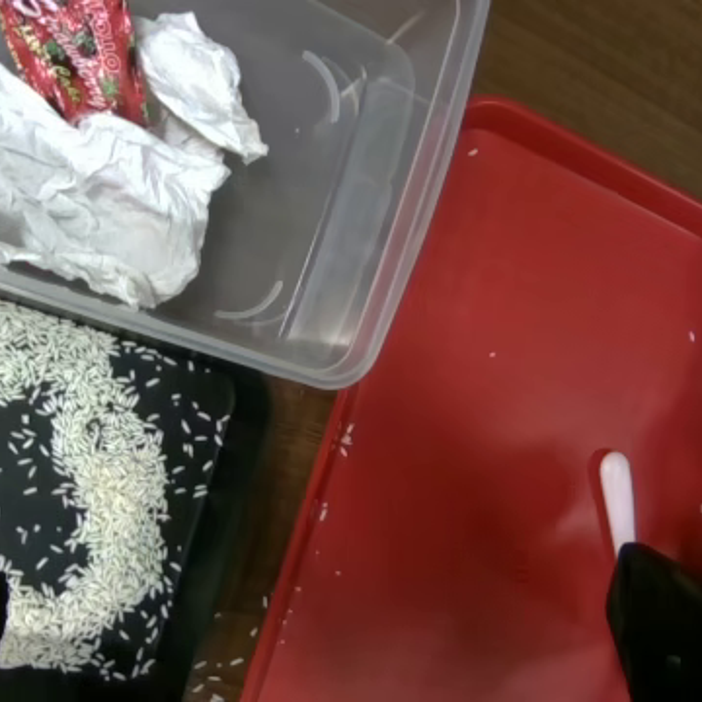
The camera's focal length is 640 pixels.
Q: how far are the fingertips from the red wrapper? Use a full sentence.
The red wrapper is located 26.4 centimetres from the end effector's fingertips.
